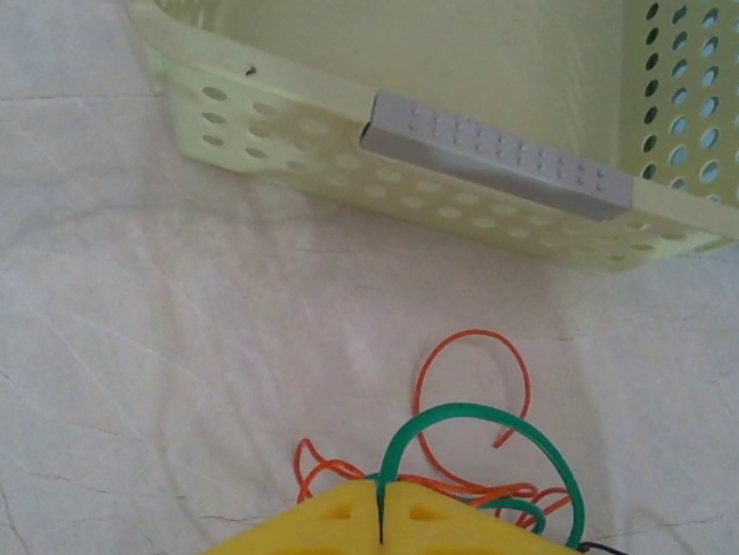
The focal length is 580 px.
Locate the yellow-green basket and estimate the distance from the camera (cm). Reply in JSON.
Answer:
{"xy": [502, 220], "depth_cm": 21.2}

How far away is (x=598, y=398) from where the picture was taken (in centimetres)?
23.8

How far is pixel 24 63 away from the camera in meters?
0.209

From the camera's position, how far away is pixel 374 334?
218 millimetres

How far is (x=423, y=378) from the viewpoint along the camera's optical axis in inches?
8.57

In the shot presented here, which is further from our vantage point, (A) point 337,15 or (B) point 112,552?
(A) point 337,15

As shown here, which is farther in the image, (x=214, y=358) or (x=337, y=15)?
(x=337, y=15)

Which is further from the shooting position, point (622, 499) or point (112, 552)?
point (622, 499)

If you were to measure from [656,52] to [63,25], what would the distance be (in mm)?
252

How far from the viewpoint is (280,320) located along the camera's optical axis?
21.0 centimetres

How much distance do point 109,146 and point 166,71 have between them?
61mm

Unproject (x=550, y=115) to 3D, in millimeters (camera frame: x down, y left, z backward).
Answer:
(-75, -84, -267)

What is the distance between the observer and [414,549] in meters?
0.069

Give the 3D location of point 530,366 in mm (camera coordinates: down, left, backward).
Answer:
(36, -66, -233)

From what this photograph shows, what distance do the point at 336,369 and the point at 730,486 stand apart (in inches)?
7.22

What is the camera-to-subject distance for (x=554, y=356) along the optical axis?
0.780 feet

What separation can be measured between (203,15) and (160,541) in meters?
0.182

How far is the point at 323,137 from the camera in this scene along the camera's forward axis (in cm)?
17.7

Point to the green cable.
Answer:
(502,420)
